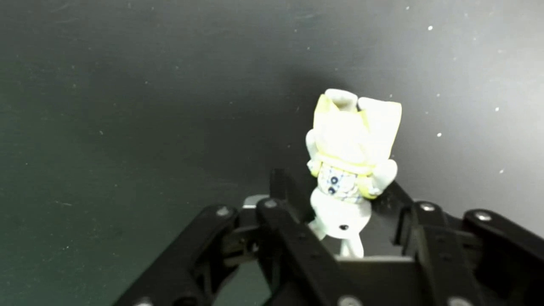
Question: Which is at a greater distance from the camera, point (282, 233) or the white toy at (346, 170)? Format: JSON
Answer: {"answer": "white toy at (346, 170)"}

Question: Does point (41, 126) lie beyond 0.26 m of the camera? Format: JSON
Answer: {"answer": false}

Question: Give the 3D distance separating the white toy at (346, 170) and point (41, 126). Report lengths in metres. Format: JSON
Answer: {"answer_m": 0.170}

Question: camera to point (389, 60) distance pls
Report lengths in metres. Format: JSON
Answer: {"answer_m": 0.160}

Question: Depth check: which is nearer the camera, point (197, 211) or point (348, 47)? Format: JSON
Answer: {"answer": "point (348, 47)"}

